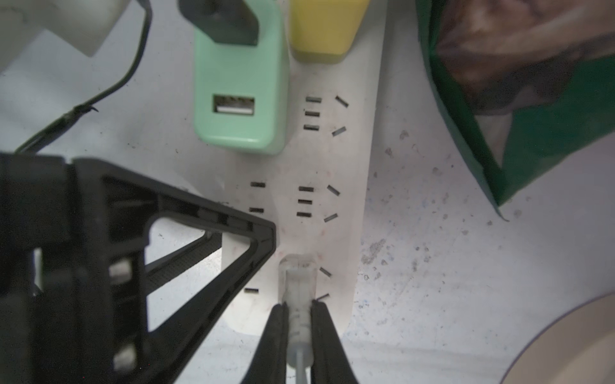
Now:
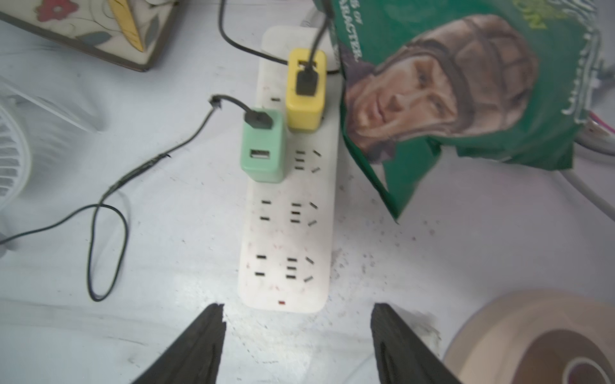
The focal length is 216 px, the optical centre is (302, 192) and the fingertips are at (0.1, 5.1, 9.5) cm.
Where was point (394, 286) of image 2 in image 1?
[455, 286]
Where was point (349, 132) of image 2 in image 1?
[442, 49]
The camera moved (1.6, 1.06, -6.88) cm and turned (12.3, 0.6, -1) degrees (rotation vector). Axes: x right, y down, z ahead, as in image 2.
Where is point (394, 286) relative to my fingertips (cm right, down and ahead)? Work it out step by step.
In image 1: (455, 286)
Lens distortion: small
Without the rotation = (455, 286) rotated by (-12.3, -0.6, 1) degrees = (469, 350)
Shift in x = 469 - 394 = 75 px
Pixels from centre = 469 - 302 = 167 px
Depth = (focal length · move right - pixels from centre · move ahead) / shift = (216 · 1.6 - 167 · (-6.88)) / 75 = (345.6 - (-1148.96)) / 75 = 1494.56 / 75 = 19.9 cm
Right of the camera ≈ 8.6 cm
Down from the camera ≈ 8.2 cm
Offset = (right, down, depth) - fingertips = (8.6, 8.2, 19.9) - (0.1, 5.1, 9.5) = (8.5, 3.1, 10.4) cm
Between the fingers? no
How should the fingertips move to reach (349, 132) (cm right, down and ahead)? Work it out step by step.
In image 1: (442, 49)
Lens distortion: small
Without the rotation = (442, 49) rotated by (-12.3, -0.6, 1) degrees = (426, 111)
Shift in x = 426 - 349 = 77 px
Pixels from centre = 426 - 302 = 124 px
Depth = (focal length · move right - pixels from centre · move ahead) / shift = (216 · 1.6 - 124 · (-6.88)) / 77 = (345.6 - (-853.12)) / 77 = 1198.72 / 77 = 15.6 cm
Right of the camera ≈ 3.4 cm
Down from the camera ≈ -4.0 cm
Offset = (right, down, depth) - fingertips = (3.4, -4.0, 15.6) - (0.1, 5.1, 9.5) = (3.3, -9.1, 6.1) cm
Between the fingers? no
